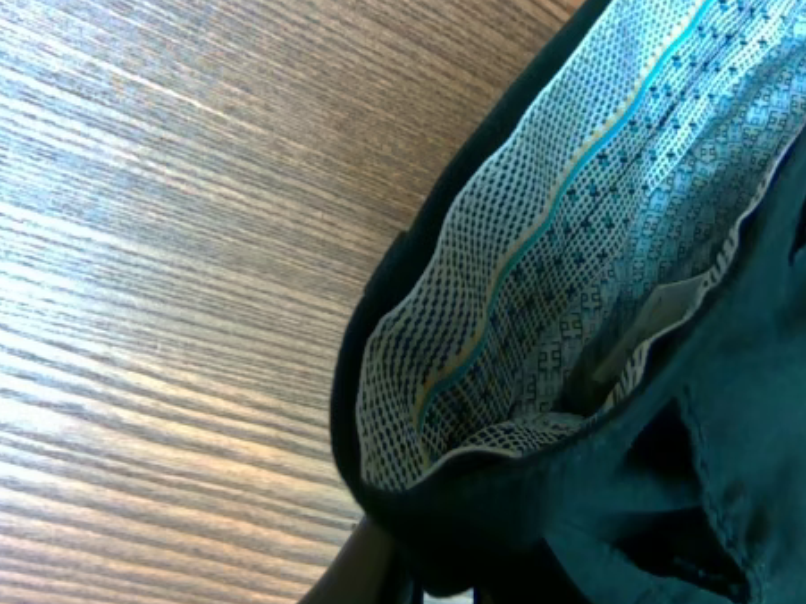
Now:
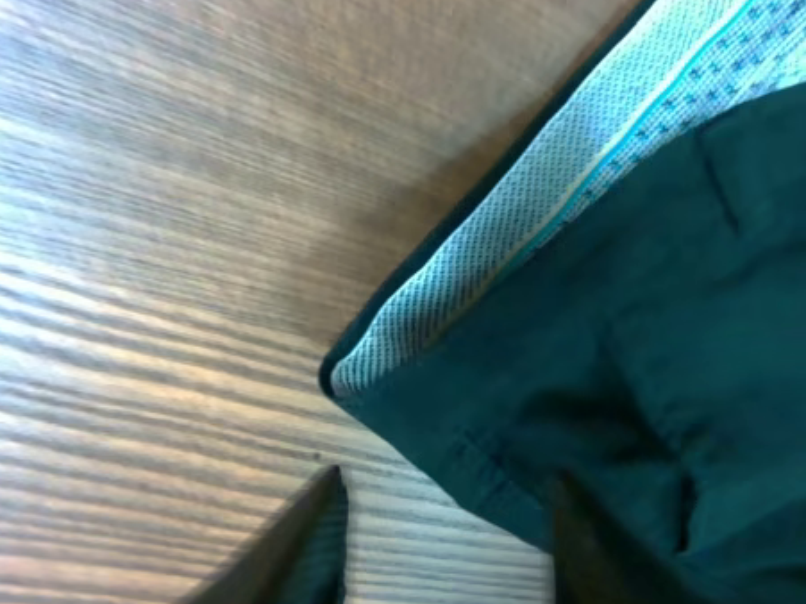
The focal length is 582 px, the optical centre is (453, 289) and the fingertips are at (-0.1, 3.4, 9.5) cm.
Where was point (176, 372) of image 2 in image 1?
[233, 447]
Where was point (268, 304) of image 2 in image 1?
[318, 387]
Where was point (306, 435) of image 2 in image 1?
[345, 506]
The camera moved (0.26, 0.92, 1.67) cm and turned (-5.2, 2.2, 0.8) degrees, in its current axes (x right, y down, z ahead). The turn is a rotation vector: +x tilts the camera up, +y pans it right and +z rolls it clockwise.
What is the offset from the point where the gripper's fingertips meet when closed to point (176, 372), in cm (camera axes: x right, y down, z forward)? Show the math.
Match in image 1: (233, 447)
Lens distortion: small
Without the rotation = (233, 447) rotated by (5.2, -2.2, -0.8) degrees = (214, 397)
Disparity in x = 214 - 176 = 38 px
Pixels from centre = 214 - 453 = -239 px
Depth = (focal length * move right - pixels from centre * move ahead) / disparity = (582 * 0.26 - (-239) * 1.67) / 38 = (151.32 - (-399.13)) / 38 = 550.45 / 38 = 14.5 cm
Right of the camera = (x - centre x) * depth / focal length = (176 - 453) * 14.5 / 582 = -6.9 cm
Down from the camera = (y - centre y) * depth / focal length = (372 - 289) * 14.5 / 582 = 2.1 cm
From the fingertips = (right, down, depth) - fingertips = (-6.9, 2.1, 14.5) - (-0.1, 3.4, 9.5) = (-6.8, -1.3, 5.0) cm
Is that point where the fingertips would close? no
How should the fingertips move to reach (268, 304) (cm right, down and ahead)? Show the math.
Match in image 1: (318, 387)
Lens distortion: small
Without the rotation = (318, 387) rotated by (5.2, -2.2, -0.8) degrees = (297, 336)
Disparity in y = 336 - 304 = 32 px
Pixels from centre = 336 - 289 = 47 px
Depth = (focal length * move down - pixels from centre * move ahead) / disparity = (582 * 0.92 - 47 * 1.67) / 32 = (535.44 - 78.49) / 32 = 456.95 / 32 = 14.3 cm
Right of the camera = (x - centre x) * depth / focal length = (268 - 453) * 14.3 / 582 = -4.5 cm
Down from the camera = (y - centre y) * depth / focal length = (304 - 289) * 14.3 / 582 = 0.4 cm
From the fingertips = (right, down, depth) - fingertips = (-4.5, 0.4, 14.3) - (-0.1, 3.4, 9.5) = (-4.4, -3.0, 4.8) cm
Is that point where the fingertips would close? no
